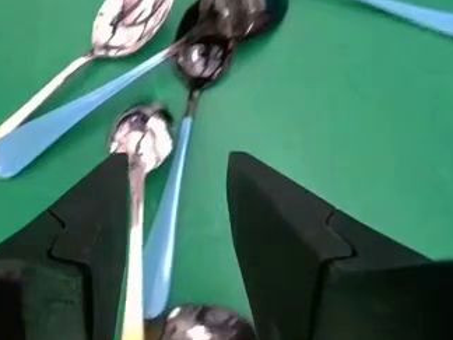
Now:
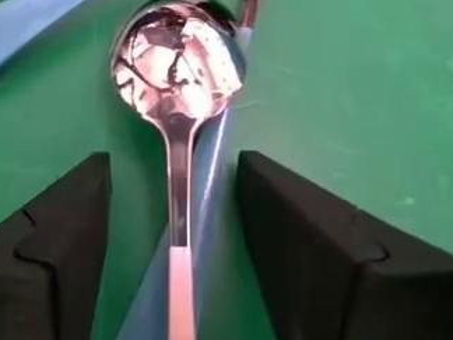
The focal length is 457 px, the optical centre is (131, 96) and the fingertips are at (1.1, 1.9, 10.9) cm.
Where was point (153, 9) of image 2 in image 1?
[132, 111]
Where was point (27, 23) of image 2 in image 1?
[69, 119]
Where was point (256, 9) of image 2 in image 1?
[196, 105]
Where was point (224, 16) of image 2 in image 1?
[168, 115]
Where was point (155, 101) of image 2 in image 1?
[130, 159]
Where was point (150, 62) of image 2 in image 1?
[129, 139]
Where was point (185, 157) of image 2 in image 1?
[141, 191]
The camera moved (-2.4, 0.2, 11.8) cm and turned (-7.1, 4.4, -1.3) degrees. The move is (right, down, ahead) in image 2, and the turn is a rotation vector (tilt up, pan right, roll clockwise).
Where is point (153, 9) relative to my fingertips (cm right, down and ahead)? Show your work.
Same point in image 1: (132, 111)
Lens distortion: small
With the camera's turn undone = (132, 111) rotated by (7.1, -4.4, 1.3) degrees = (97, 54)
Disparity in x = 97 − 153 = -56 px
Pixels from centre = 97 − 131 = -34 px
Depth = (focal length × move right − pixels from centre × move ahead) ÷ disparity = (457 × (-2.4) − (-34) × 11.8) ÷ (-56) = (-1096.8 − (-401.2)) ÷ (-56) = -695.6 ÷ (-56) = 12.4 cm
Right of the camera = (x − centre x) × depth ÷ focal length = (153 − 131) × 12.4 ÷ 457 = 0.6 cm
Down from the camera = (y − centre y) × depth ÷ focal length = (9 − 96) × 12.4 ÷ 457 = -2.4 cm
Offset = (right, down, depth) − fingertips = (0.6, -2.4, 12.4) − (1.1, 1.9, 10.9) = (-0.5, -4.3, 1.5) cm
If I closed now, would that point be between the fingertips? no
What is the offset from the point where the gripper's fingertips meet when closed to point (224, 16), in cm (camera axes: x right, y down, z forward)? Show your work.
Same point in image 1: (168, 115)
Lens distortion: small
With the camera's turn undone = (168, 115) rotated by (7.1, -4.4, 1.3) degrees = (133, 59)
Disparity in x = 133 − 224 = -91 px
Pixels from centre = 133 − 131 = 2 px
Depth = (focal length × move right − pixels from centre × move ahead) ÷ disparity = (457 × (-2.4) − 2 × 11.8) ÷ (-91) = (-1096.8 − 23.6) ÷ (-91) = -1120.4 ÷ (-91) = 12.3 cm
Right of the camera = (x − centre x) × depth ÷ focal length = (224 − 131) × 12.3 ÷ 457 = 2.5 cm
Down from the camera = (y − centre y) × depth ÷ focal length = (16 − 96) × 12.3 ÷ 457 = -2.2 cm
Offset = (right, down, depth) − fingertips = (2.5, -2.2, 12.3) − (1.1, 1.9, 10.9) = (1.4, -4.1, 1.4) cm
If I closed now, would that point be between the fingertips? no
